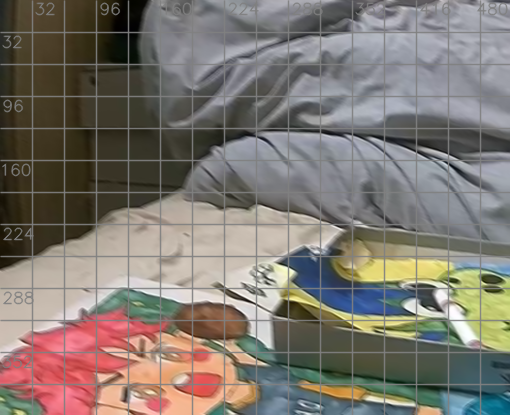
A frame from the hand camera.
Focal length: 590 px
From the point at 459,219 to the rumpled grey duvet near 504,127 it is 0.12 m.
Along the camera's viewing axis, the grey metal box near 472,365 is 0.35 m out.
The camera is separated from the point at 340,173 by 0.75 m.
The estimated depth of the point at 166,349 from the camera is 0.42 m.
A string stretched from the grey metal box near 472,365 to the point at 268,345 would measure 0.15 m.
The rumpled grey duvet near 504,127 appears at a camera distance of 0.64 m.
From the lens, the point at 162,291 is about 0.52 m away.
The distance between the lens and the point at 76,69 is 1.35 m.
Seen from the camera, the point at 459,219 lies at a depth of 0.63 m.
